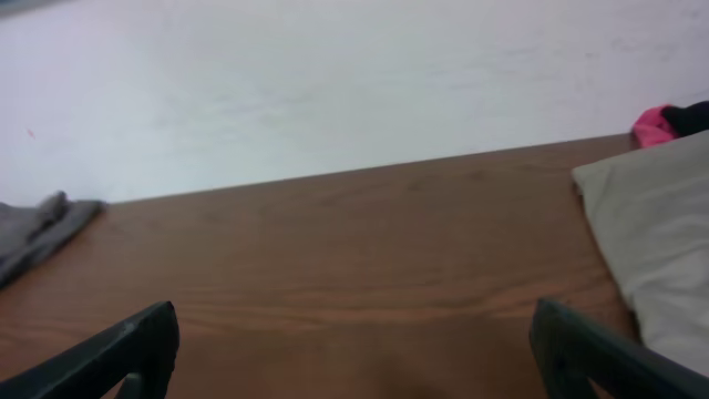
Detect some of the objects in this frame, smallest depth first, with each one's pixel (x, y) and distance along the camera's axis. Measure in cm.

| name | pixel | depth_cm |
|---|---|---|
| gray cloth | [647, 211] | 32.8 |
| black cloth | [694, 119] | 44.1 |
| pink cloth | [650, 129] | 47.6 |
| gray cloth | [28, 236] | 59.4 |

